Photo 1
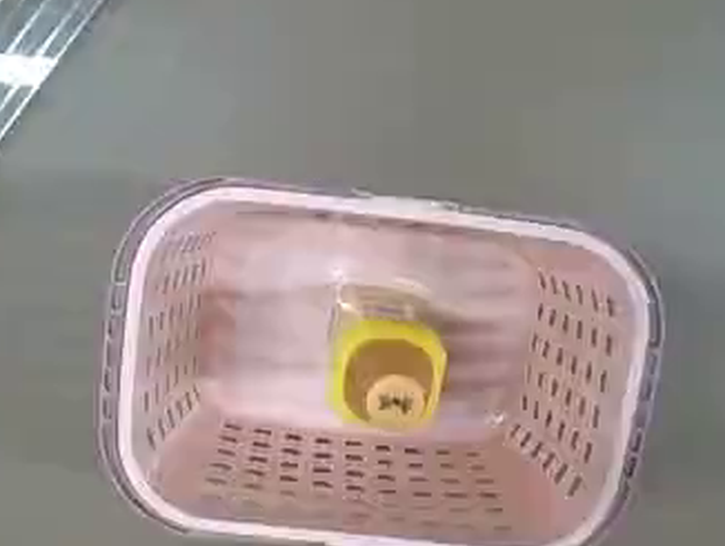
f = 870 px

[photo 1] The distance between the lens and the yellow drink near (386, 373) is 456 mm.
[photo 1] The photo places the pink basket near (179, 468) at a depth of 514 mm.
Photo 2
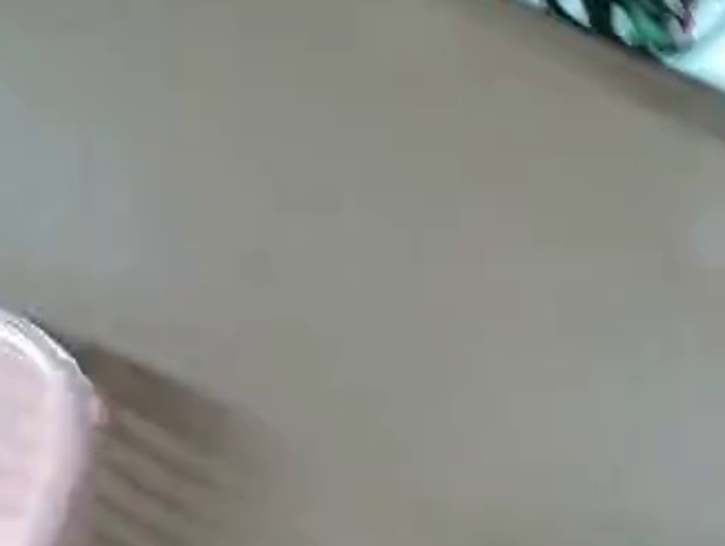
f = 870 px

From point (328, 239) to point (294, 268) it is 30 mm.
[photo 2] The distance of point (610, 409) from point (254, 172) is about 298 mm.
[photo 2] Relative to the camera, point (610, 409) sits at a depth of 603 mm.
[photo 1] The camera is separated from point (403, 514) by 520 mm.
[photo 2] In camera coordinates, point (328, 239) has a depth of 602 mm.
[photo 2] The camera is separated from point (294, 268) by 599 mm.
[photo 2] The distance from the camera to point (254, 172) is 604 mm.
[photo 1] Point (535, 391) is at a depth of 606 mm.
